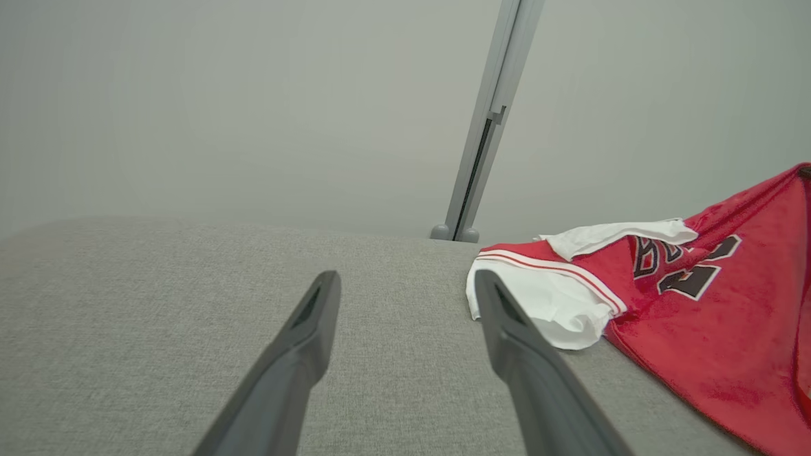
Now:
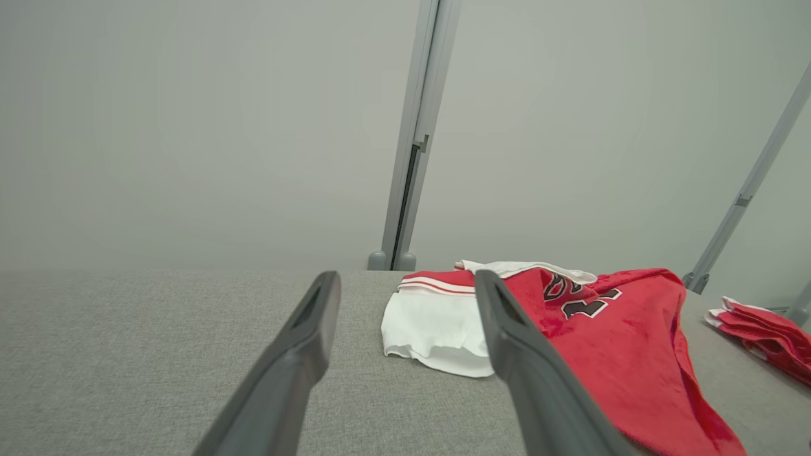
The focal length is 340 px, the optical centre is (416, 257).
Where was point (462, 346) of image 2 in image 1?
[553, 319]
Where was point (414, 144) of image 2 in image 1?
[488, 117]
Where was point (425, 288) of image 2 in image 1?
[504, 261]
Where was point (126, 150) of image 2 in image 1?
[216, 112]
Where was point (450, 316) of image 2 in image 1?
[535, 289]
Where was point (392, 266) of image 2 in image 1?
[453, 241]
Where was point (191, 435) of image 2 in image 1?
hidden
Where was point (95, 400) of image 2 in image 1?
[216, 331]
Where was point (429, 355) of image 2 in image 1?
hidden
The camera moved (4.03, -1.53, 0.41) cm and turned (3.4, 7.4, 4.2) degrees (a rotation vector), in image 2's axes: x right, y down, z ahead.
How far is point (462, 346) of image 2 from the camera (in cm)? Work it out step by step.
In image 1: (553, 319)
Lens distortion: small
Corrected for the turn = (553, 319) rotated by (-3.4, -7.4, -4.2) degrees = (510, 329)
Parallax in x = 510 - 462 = 48 px
Pixels from centre = 510 - 416 = 94 px
Depth = (focal length * move right - pixels from centre * move ahead) / parallax = (340 * 4.03 - 94 * 0.41) / 48 = (1370.2 - 38.54) / 48 = 1331.66 / 48 = 27.7 cm
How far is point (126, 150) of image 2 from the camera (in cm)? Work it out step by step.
In image 1: (216, 112)
Lens distortion: too large to triangulate
Depth ~ 54.8 cm
